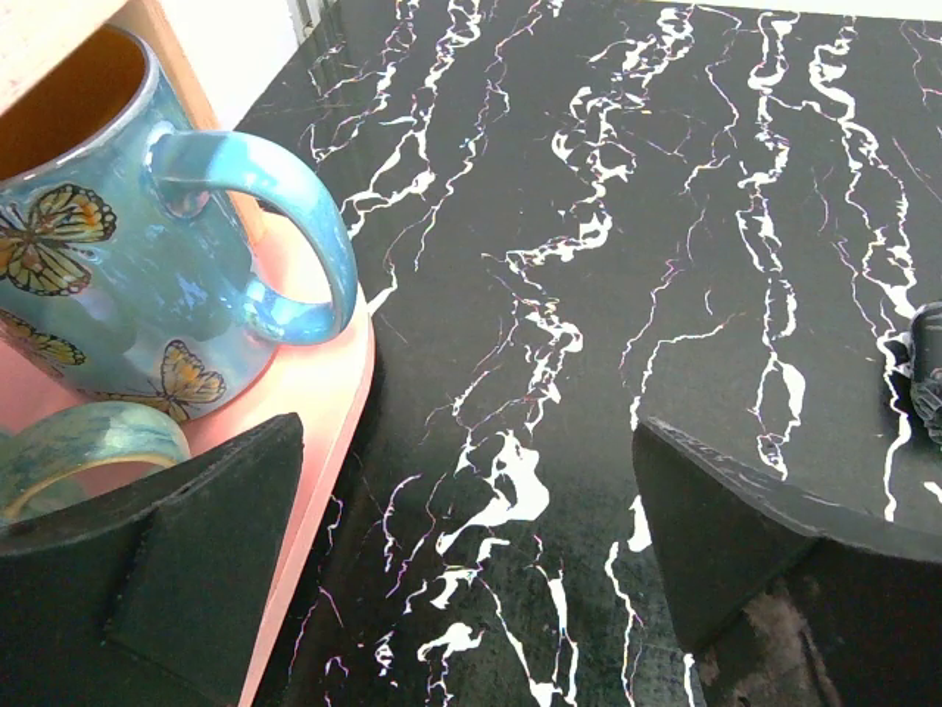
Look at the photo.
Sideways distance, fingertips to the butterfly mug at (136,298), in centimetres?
Maybe 9.6 centimetres to the left.
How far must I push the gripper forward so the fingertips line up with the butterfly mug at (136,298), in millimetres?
The butterfly mug at (136,298) is 37 millimetres ahead.
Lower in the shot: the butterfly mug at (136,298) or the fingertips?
The fingertips are lower in the shot.
